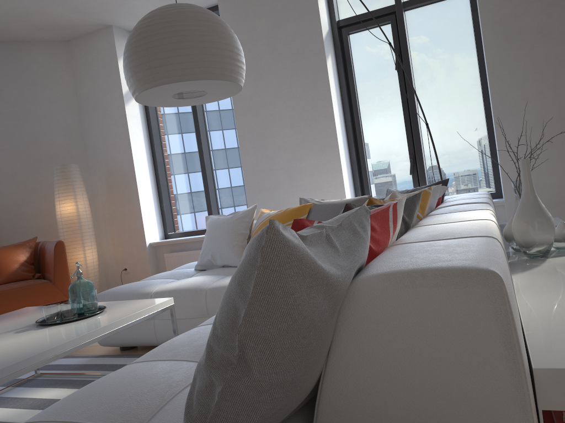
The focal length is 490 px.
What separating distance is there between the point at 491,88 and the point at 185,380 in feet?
11.6

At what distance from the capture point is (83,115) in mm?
5547

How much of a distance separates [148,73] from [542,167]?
3.11 meters

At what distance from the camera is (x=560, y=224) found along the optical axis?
2018 mm

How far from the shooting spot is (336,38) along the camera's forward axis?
471 cm

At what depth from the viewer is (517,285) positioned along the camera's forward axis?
1.56 m

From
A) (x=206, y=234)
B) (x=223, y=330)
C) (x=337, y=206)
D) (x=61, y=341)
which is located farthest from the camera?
(x=206, y=234)

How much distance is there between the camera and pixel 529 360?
103 centimetres

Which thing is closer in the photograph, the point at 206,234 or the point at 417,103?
the point at 206,234

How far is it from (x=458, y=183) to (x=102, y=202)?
381cm

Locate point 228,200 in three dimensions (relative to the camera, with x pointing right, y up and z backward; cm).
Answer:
(-61, 13, -545)

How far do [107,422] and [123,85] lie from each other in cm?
477

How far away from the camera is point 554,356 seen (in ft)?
3.14

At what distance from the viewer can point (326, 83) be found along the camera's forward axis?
4.44 meters

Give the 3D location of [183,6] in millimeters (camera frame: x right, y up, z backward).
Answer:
(-458, 947, -2261)

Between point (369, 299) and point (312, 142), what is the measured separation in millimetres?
3746

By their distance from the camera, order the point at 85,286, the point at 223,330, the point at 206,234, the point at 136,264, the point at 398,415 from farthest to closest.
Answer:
1. the point at 136,264
2. the point at 206,234
3. the point at 85,286
4. the point at 398,415
5. the point at 223,330

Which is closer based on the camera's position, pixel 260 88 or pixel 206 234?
pixel 206 234

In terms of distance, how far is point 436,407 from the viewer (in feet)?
2.77

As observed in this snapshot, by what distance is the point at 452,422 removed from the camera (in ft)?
2.75

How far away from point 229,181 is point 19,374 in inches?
151

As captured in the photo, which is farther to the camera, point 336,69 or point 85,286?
point 336,69

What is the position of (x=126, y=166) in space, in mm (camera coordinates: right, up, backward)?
(-1711, 500, -5372)
